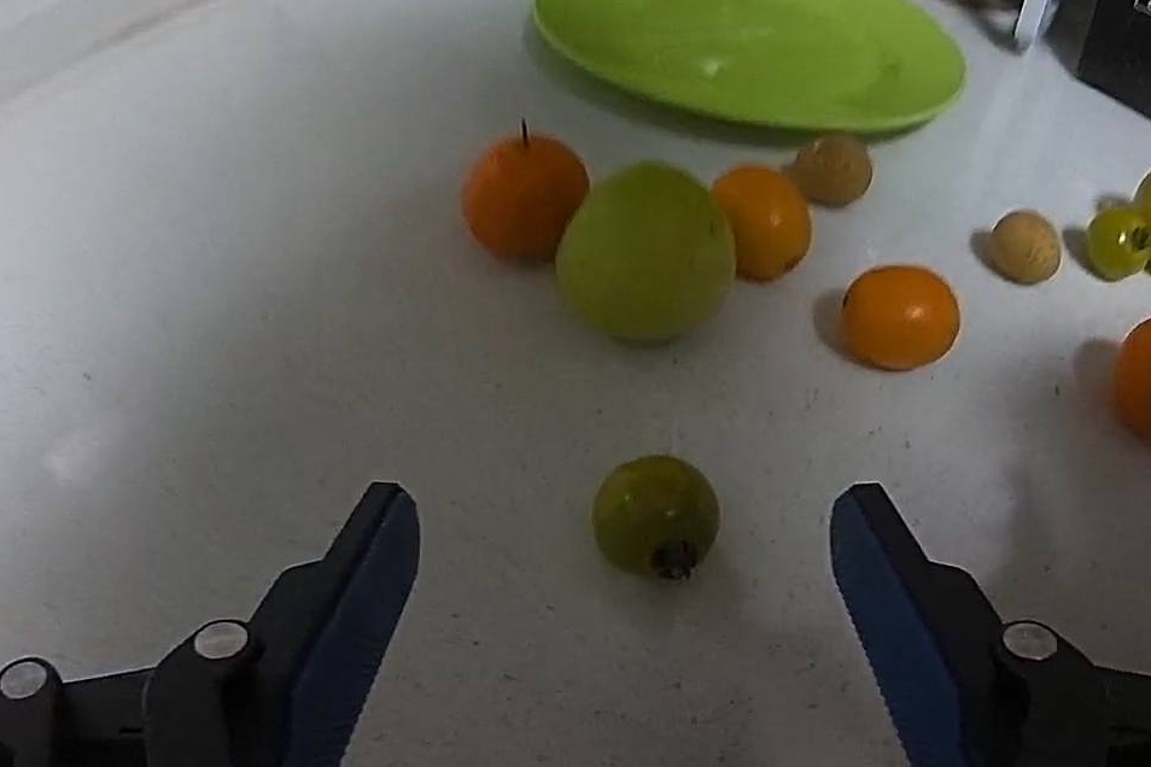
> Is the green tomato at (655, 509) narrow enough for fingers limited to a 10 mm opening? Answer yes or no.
no
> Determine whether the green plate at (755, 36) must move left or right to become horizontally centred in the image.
left
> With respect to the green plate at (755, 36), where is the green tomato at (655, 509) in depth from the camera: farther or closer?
closer
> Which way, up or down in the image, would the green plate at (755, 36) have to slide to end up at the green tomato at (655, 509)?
down
